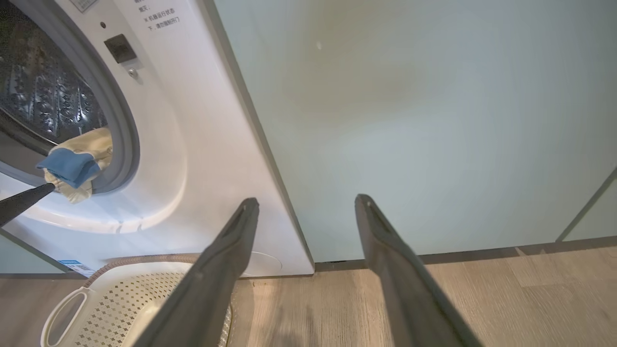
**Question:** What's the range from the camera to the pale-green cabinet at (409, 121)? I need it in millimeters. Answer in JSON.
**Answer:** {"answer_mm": 242}

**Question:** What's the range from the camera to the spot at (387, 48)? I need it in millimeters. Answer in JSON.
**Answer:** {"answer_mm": 196}

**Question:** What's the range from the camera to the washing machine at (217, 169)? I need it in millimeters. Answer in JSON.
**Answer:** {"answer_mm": 297}

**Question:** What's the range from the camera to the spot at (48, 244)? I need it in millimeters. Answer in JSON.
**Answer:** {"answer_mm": 471}

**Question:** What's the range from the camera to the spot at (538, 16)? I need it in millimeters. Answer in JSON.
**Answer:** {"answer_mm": 173}

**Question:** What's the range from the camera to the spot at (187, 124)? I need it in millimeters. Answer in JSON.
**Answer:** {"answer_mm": 253}

